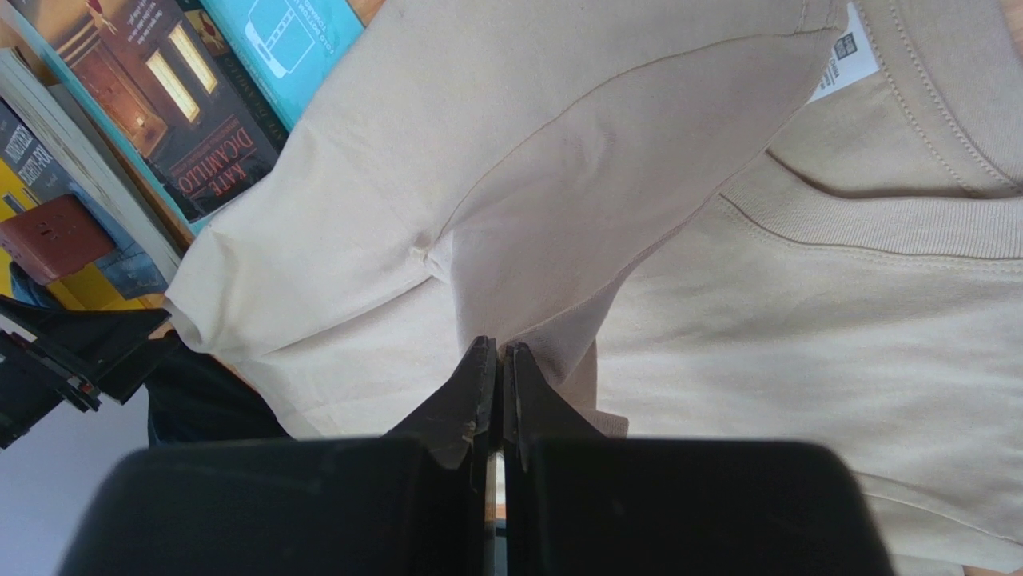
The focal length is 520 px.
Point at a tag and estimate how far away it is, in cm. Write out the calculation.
Pixel: (850, 62)
Opposite edges: (832, 52), (877, 71)
Span in pixels = sqrt((877 - 832)**2 + (71 - 52)**2) = 49 px
Physical span ~ 1.6 cm
Distance = focal length * physical span / span in pixels = 520 * 1.6 / 49 = 17.0 cm
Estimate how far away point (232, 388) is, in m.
0.608
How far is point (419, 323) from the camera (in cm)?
36.3
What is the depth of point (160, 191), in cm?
44.1
